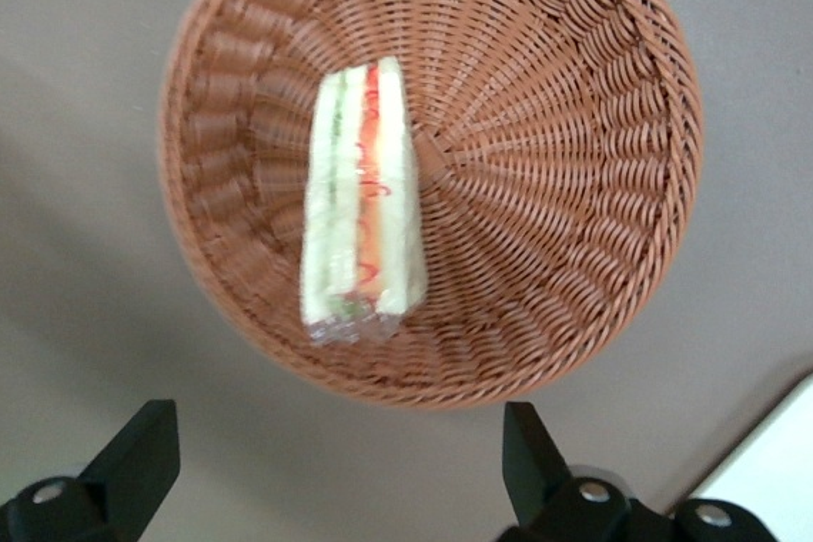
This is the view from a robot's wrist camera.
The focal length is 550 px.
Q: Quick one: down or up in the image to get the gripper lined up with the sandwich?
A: Up
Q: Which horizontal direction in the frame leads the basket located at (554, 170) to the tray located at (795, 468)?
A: Right
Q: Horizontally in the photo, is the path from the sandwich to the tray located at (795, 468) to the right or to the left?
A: Right
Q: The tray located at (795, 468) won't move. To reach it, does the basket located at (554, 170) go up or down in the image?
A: Down
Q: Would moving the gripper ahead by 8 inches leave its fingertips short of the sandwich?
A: No
